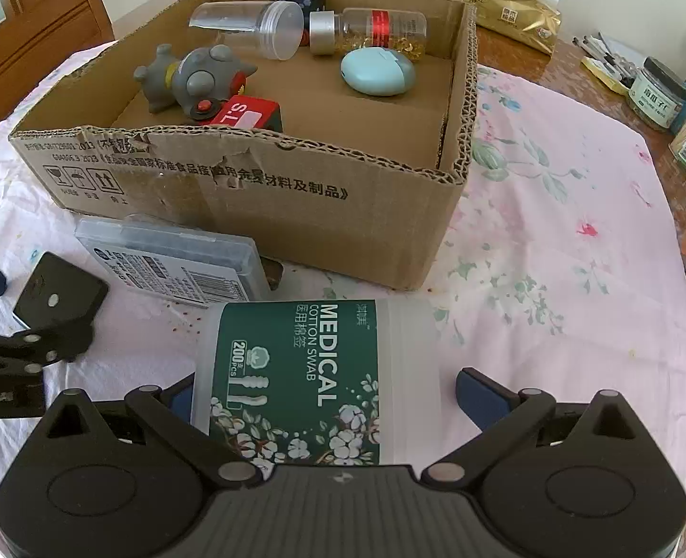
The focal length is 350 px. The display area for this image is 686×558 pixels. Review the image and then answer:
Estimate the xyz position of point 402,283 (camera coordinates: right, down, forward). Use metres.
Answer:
(0.027, 0.002, 0.157)

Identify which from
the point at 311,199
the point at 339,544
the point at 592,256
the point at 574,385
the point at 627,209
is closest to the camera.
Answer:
the point at 339,544

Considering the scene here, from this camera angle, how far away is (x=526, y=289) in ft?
0.57

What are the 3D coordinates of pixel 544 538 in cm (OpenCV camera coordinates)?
(2.9, 3.7, 3.4)

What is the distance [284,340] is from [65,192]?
182 millimetres

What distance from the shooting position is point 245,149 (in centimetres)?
10.9

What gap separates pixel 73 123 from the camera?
0.582ft

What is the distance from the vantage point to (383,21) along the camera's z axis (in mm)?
219

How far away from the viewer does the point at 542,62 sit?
32.0 centimetres

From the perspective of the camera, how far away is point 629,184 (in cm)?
22.2

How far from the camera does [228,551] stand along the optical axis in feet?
0.12

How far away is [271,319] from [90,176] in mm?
131

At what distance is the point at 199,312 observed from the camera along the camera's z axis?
16.3cm

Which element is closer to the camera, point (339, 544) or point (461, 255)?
point (339, 544)

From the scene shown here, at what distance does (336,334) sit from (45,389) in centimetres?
17.1

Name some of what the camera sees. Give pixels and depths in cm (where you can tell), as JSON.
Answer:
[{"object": "bottle", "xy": [368, 31], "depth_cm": 22.4}, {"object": "pale blue case", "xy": [376, 72], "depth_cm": 21.0}, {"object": "grey toy", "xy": [193, 76], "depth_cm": 17.7}, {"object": "cotton swab tub", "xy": [306, 379], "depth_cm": 10.9}, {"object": "flat clear case", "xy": [173, 259]}, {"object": "cardboard box", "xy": [240, 197], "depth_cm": 13.3}]

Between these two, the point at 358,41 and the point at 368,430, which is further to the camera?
the point at 358,41

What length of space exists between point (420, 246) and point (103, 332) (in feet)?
0.54
